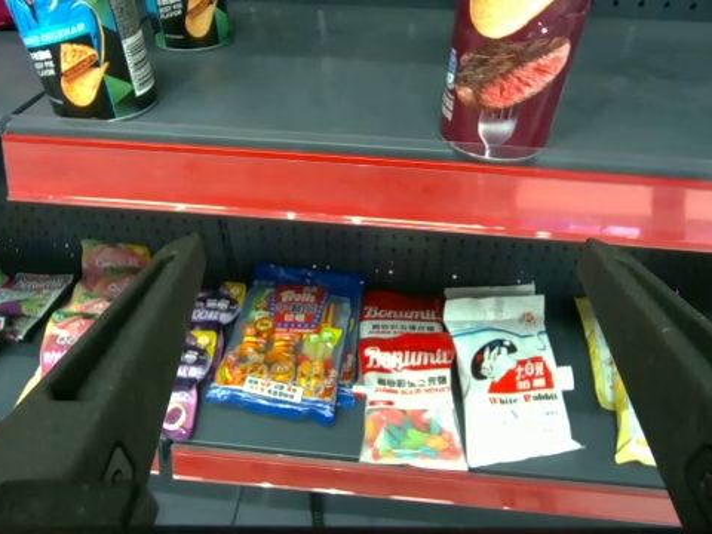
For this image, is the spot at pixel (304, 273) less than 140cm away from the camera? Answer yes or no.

Yes.

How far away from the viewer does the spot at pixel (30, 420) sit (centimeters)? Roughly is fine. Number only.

8

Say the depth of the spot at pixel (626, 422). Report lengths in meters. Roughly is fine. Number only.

0.59

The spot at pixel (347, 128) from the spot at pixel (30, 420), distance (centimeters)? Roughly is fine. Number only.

25

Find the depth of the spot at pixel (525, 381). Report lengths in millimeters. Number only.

604

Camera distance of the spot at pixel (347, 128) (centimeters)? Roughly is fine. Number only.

30

